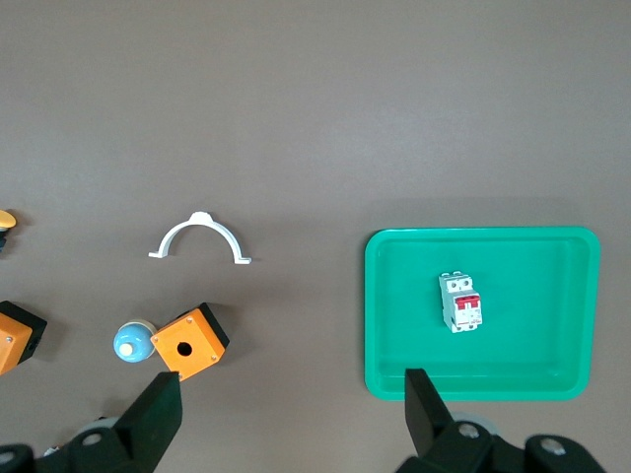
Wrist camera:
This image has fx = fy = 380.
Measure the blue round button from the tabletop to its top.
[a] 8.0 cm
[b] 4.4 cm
b
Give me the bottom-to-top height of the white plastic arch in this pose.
1.9 cm
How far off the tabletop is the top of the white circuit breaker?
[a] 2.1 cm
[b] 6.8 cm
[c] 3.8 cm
b
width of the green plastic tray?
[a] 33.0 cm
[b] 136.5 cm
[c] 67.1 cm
a
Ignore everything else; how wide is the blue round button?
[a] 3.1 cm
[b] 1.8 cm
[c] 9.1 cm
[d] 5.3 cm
d
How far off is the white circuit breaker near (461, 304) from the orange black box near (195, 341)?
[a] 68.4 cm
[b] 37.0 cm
b
